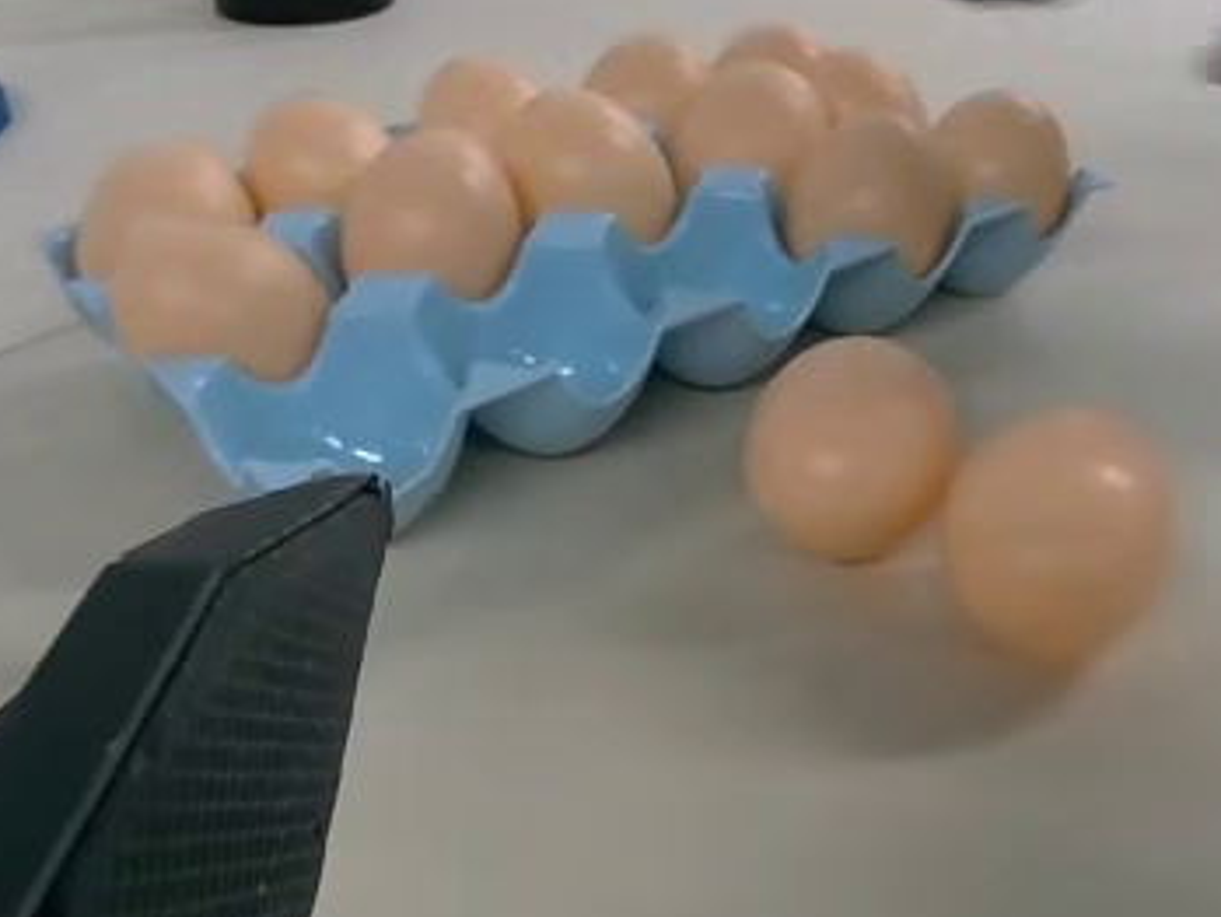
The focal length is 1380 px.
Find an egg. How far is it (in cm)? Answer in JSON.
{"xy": [204, 288], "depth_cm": 27.0}
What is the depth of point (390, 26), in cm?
58.5
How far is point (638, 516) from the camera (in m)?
0.28
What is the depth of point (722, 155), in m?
0.32
